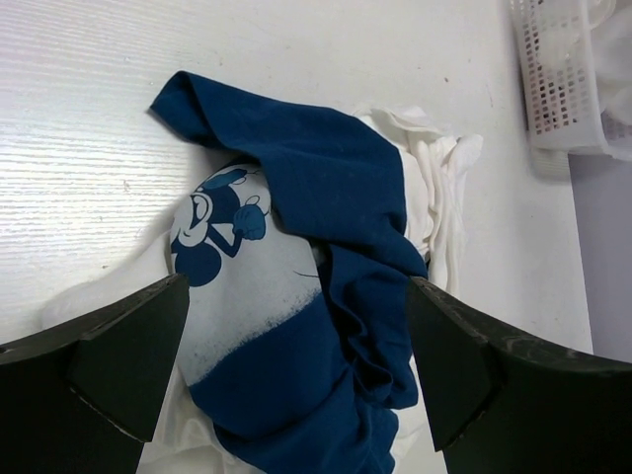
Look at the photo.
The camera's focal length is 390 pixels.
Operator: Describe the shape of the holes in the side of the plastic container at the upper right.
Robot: The holes are small and arranged in a regular grid.
Operator: Camera-to-spot seen at (337, 197) range?
Robot: approx. 24.6cm
Operator: Kindly provide the distance between pixel (35, 406) and the basket seen at (563, 89).
Robot: approx. 67.7cm
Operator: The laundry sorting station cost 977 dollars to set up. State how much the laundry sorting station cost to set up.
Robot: 977 dollars
Operator: Is the distance from the camera to pixel (597, 219) greater than the distance to pixel (540, 447)? Write 1 for yes and 0 for no.
Robot: 1
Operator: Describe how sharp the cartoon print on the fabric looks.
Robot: Fairly clear, slightly soft
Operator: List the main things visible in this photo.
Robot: A blue and white garment with a cartoon print, other white fabric, a white perforated basket, a pale tabletop and two dark gripper fingers are visible.
